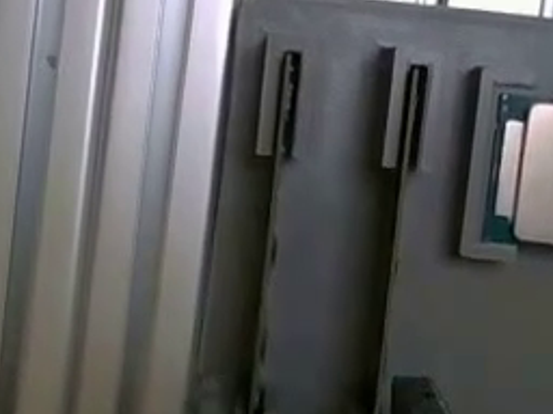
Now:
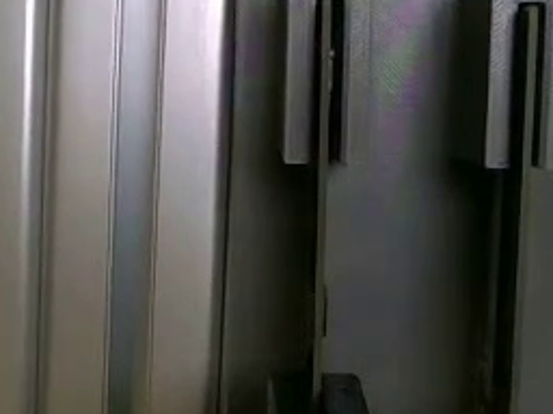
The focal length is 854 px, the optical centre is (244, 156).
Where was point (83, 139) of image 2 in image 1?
[126, 130]
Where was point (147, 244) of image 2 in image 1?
[164, 204]
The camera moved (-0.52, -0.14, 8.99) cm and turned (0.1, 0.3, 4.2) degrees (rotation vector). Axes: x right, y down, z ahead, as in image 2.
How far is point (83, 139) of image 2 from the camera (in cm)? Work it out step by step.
Match in image 1: (126, 130)
Lens distortion: small
Without the rotation = (126, 130) rotated by (-0.1, -0.3, -4.2) degrees = (120, 140)
Shift in x = 120 - 83 = 37 px
Pixels from centre = 120 - 244 = -124 px
Depth = (focal length · move right - pixels from centre · move ahead) / shift = (854 · (-0.52) - (-124) · 8.99) / 37 = (-444.08 - (-1114.76)) / 37 = 670.68 / 37 = 18.1 cm
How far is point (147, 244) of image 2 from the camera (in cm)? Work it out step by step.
Match in image 1: (164, 204)
Lens distortion: small
Without the rotation = (164, 204) rotated by (-0.1, -0.3, -4.2) degrees = (163, 211)
Shift in y = 211 - 244 = -33 px
Pixels from centre = 211 - 156 = 55 px
Depth = (focal length · move down - pixels from centre · move ahead) / shift = (854 · (-0.14) - 55 · 8.99) / (-33) = (-119.56 - 494.45) / (-33) = -614.01 / (-33) = 18.6 cm
